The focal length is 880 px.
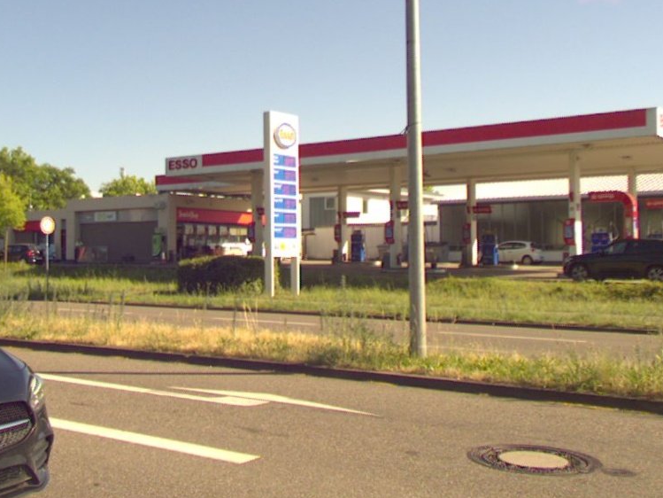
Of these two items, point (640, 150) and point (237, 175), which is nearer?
point (640, 150)

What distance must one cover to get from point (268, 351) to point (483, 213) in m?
39.7

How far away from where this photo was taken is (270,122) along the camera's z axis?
3119 centimetres

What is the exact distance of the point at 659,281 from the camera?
1288 inches

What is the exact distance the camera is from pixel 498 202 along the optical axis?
60438mm

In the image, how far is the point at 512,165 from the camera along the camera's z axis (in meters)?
43.1

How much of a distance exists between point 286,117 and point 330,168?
10822 mm

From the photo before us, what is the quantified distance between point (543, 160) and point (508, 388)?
33.9 metres

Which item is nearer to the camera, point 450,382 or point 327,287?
point 450,382

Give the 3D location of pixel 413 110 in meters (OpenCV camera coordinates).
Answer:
(0.88, -1.49, 10.06)

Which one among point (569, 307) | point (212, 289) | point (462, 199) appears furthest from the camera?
point (462, 199)

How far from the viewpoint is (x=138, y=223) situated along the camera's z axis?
5535 cm

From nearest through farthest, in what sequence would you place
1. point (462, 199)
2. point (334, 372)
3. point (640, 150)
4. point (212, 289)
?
point (334, 372)
point (212, 289)
point (640, 150)
point (462, 199)

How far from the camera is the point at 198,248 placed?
56567 mm

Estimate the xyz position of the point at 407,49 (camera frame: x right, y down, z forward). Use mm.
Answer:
(812, -2164, 10100)

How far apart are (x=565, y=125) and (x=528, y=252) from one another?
74.2ft

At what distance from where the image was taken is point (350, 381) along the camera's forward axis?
967 cm

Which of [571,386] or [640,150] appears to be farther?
[640,150]

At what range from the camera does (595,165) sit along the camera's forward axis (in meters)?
44.2

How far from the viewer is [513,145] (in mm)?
35701

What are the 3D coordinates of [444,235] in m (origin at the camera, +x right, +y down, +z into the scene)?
(7.53, -0.96, 63.29)

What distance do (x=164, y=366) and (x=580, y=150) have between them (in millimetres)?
29955

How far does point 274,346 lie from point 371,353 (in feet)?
3.89
